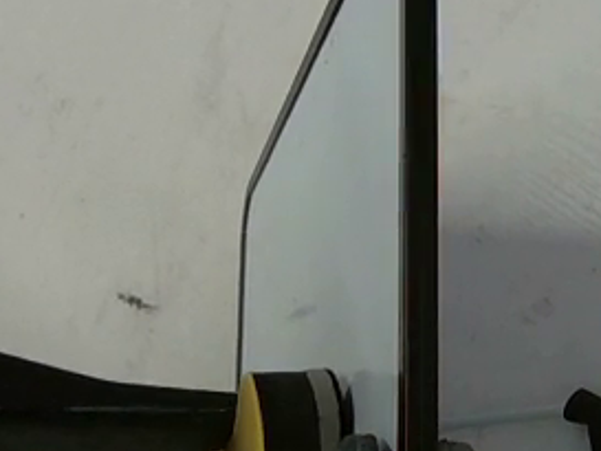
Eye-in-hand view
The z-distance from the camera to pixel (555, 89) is 30.2 centimeters.
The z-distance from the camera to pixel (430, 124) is 14.4 centimeters.
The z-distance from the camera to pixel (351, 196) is 17.6 centimeters.
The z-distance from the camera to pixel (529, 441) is 27.4 centimeters.
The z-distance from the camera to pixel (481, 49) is 32.7 centimeters.
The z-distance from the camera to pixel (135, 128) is 44.5 centimeters.
